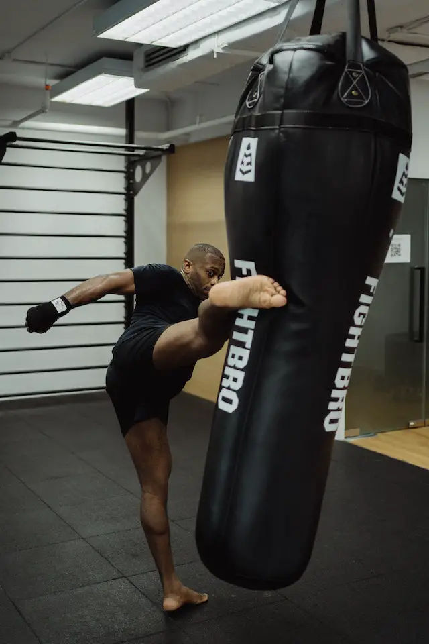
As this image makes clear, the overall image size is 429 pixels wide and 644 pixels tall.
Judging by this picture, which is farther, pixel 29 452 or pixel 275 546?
pixel 29 452

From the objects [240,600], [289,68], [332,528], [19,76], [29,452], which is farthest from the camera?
[19,76]

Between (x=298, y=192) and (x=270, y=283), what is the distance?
0.68ft

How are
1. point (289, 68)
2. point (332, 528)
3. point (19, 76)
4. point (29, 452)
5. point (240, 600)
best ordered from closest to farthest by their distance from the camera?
point (289, 68) < point (240, 600) < point (332, 528) < point (29, 452) < point (19, 76)

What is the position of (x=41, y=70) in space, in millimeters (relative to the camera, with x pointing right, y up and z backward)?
(-1454, 2106, -6055)

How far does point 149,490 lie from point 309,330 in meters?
1.25

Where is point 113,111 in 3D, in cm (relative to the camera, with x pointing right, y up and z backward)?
(-96, 201, -690)

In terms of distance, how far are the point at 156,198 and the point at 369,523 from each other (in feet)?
14.6

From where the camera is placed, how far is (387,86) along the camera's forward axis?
1.61 metres

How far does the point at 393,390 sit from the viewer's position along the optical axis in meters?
5.62

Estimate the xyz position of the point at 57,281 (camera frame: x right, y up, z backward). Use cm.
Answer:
(-137, 35, -629)

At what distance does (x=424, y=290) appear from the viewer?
18.4 feet

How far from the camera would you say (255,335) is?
165 centimetres

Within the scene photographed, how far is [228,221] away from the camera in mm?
1717

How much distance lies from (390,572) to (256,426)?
1.75 meters

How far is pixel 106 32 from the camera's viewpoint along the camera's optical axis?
13.6ft

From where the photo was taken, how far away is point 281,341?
1.62 meters

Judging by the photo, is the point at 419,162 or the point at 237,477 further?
the point at 419,162

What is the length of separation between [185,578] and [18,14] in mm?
3608

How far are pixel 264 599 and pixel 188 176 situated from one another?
481 cm

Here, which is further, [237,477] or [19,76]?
[19,76]

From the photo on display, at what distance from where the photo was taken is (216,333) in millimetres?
1887

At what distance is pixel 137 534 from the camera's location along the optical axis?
3.45m
